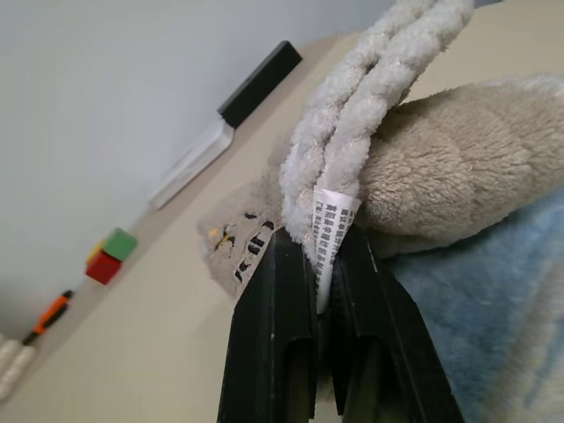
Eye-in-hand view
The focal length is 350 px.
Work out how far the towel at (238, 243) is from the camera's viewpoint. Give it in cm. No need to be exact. about 14cm
